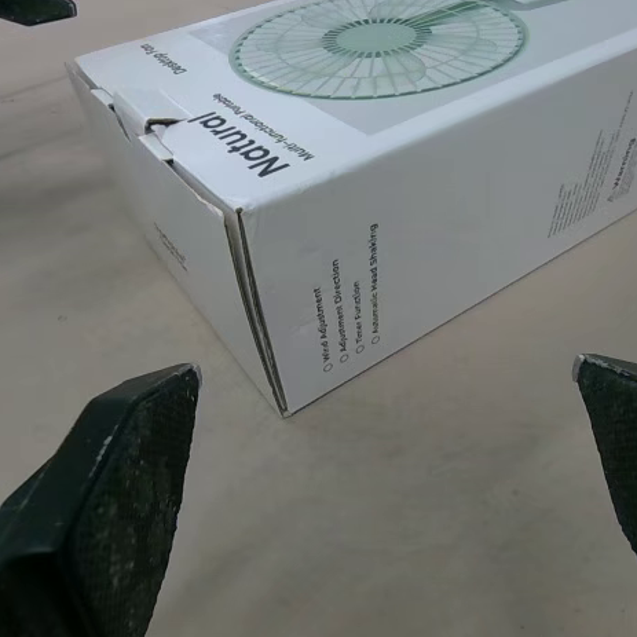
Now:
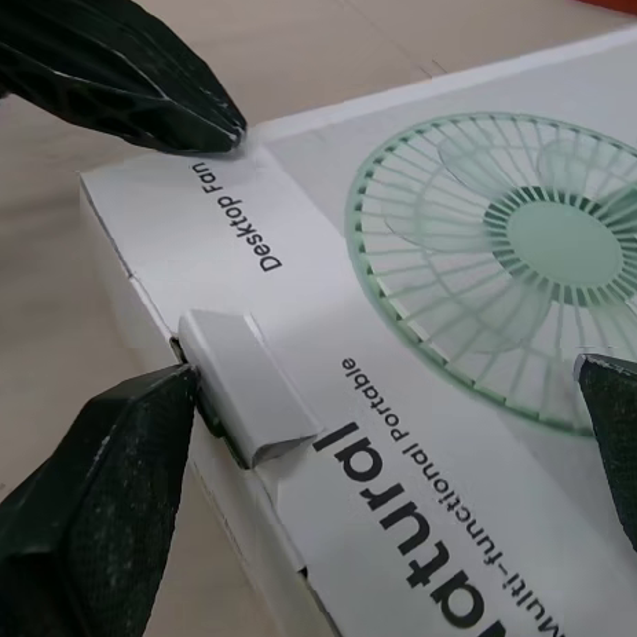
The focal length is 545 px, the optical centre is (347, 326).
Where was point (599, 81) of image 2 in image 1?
out of view
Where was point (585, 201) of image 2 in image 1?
[398, 19]
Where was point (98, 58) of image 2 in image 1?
out of view
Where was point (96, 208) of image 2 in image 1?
[80, 71]
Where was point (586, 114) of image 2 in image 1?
out of view
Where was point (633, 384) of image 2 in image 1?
on the gripper
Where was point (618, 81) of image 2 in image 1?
out of view
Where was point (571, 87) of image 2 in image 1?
out of view
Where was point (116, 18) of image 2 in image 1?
out of view
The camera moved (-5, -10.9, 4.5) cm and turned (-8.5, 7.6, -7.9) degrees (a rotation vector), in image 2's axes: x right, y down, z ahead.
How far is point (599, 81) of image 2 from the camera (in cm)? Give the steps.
In image 1: out of view, so can't triangulate
Estimated depth ≈ 17.8 cm
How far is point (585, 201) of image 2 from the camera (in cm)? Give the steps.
In image 1: (398, 19)
Lens distortion: small
With the camera's turn undone = (398, 19) rotated by (8.5, -7.6, 7.9) degrees = (379, -88)
Disparity in y = -88 - 201 = -289 px
Pixels from centre = -88 - 326 = -414 px
Depth = (focal length · move down - pixels from centre · move ahead) / disparity = (545 · (-10.9) - (-414) · 4.5) / (-289) = (-5940.5 - (-1863)) / (-289) = -4077.5 / (-289) = 14.1 cm
